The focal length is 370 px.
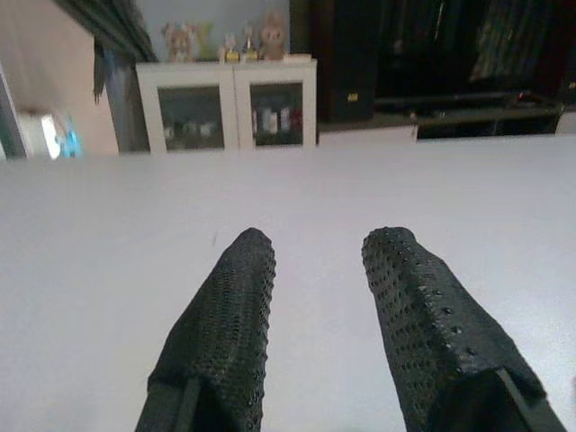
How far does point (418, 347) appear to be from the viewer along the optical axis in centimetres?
6.5

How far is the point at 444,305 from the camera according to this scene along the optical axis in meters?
0.064

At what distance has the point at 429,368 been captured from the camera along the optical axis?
6.1 cm

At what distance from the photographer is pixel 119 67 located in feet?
4.271

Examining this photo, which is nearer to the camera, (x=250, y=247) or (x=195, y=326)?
(x=195, y=326)

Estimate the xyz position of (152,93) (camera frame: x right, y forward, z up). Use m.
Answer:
(-0.437, 1.128, 0.374)

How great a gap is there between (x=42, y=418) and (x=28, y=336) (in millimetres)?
88

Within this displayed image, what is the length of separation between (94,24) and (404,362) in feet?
4.780

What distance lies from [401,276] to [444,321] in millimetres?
15

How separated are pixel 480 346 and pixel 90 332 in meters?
0.323

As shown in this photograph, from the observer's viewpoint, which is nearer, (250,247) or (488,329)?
(488,329)

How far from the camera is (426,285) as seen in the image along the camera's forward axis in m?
0.068

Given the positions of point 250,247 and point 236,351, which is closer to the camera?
point 236,351

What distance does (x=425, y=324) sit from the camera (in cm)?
6.4

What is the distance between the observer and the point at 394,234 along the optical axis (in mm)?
90

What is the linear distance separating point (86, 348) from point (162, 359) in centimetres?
27.6

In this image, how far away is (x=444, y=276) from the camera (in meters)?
0.071

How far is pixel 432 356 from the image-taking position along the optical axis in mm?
60

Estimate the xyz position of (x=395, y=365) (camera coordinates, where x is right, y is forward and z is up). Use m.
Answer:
(0.021, 0.077, -0.032)

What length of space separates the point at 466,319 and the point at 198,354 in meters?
0.045

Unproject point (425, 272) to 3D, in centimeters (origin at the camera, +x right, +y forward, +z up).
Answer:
(2.6, 7.2, -1.2)
